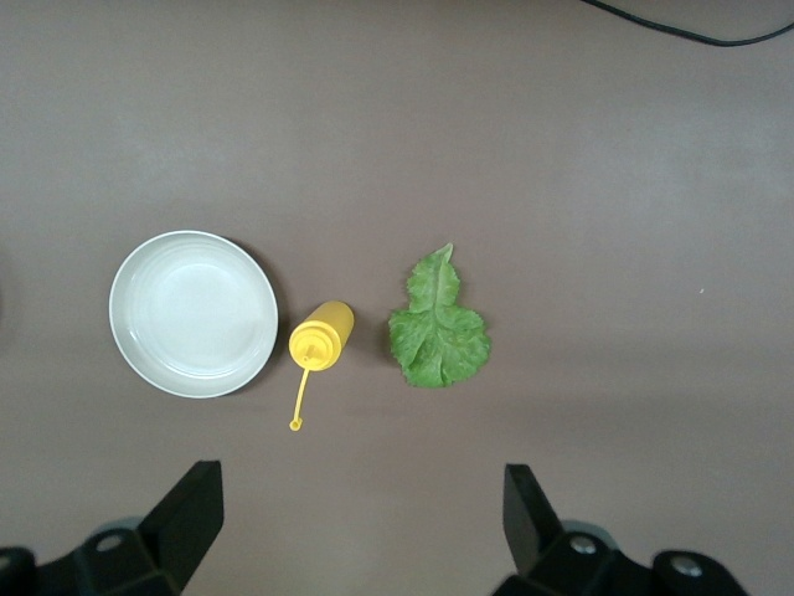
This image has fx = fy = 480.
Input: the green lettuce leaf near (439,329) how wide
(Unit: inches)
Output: 3.7 in
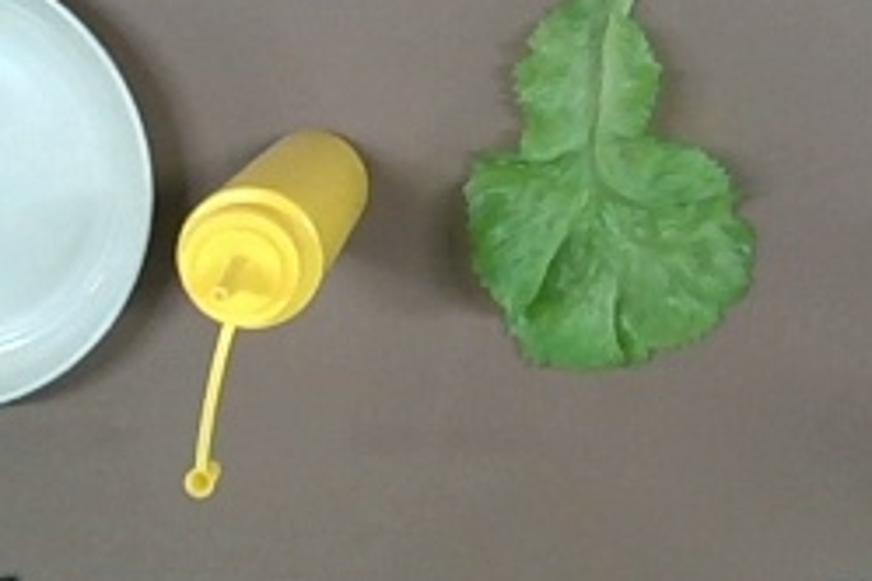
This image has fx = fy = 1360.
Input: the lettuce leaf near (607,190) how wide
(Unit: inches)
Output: 3.8 in
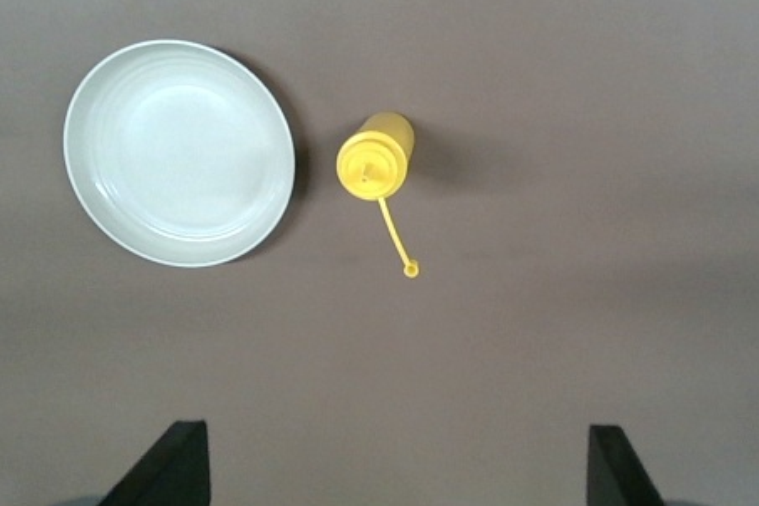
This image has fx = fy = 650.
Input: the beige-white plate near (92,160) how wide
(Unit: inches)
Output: 7.9 in
